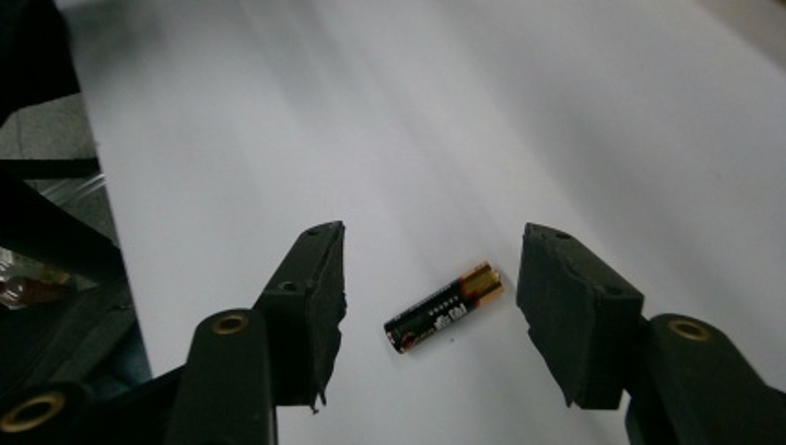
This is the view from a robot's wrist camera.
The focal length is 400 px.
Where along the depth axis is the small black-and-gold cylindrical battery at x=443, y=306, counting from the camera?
About 6.0 inches.
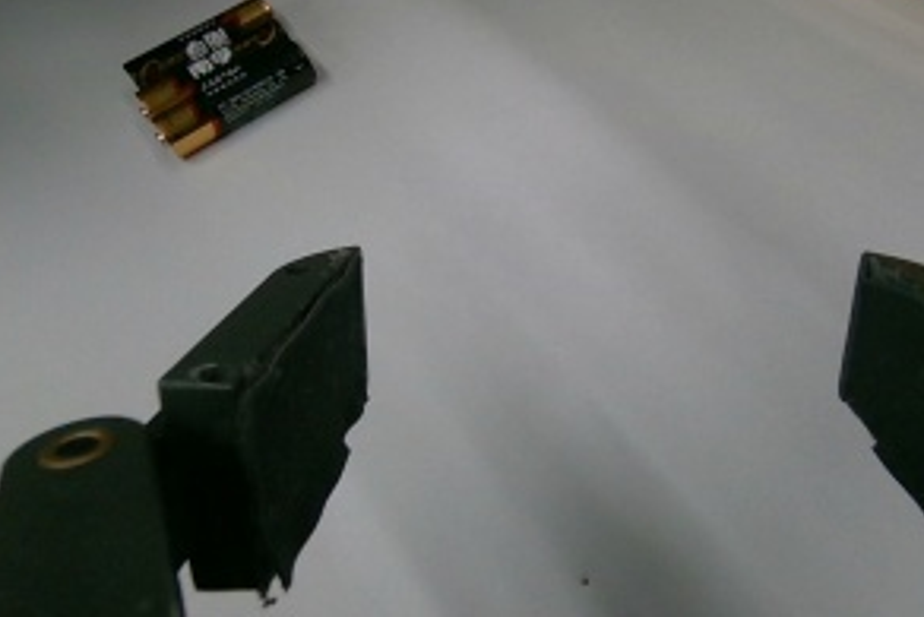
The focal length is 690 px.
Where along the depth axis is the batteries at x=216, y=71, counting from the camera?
About 8.5 inches.
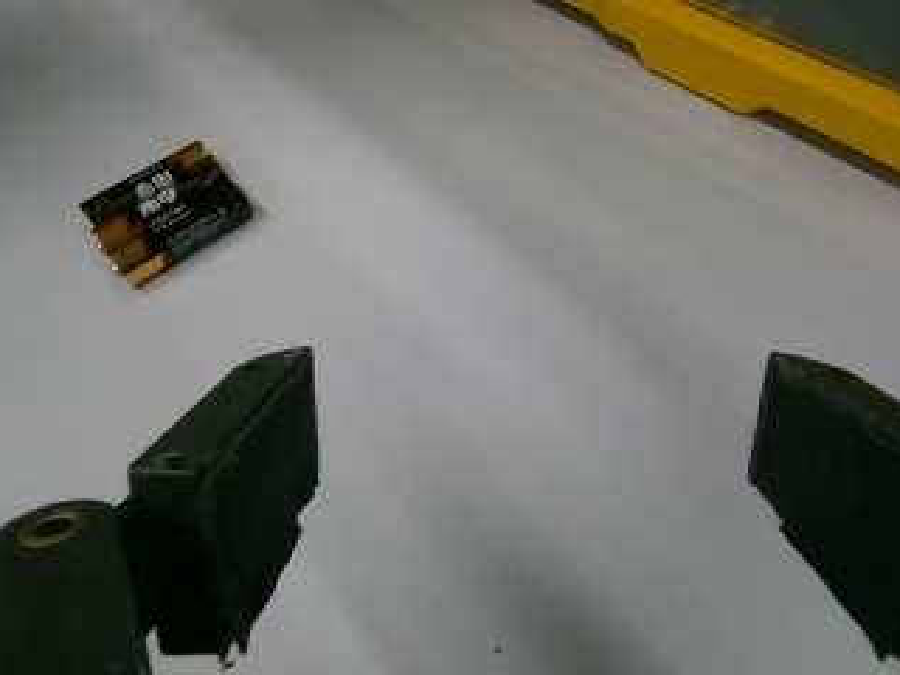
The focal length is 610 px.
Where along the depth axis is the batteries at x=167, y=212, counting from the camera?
About 8.5 inches.
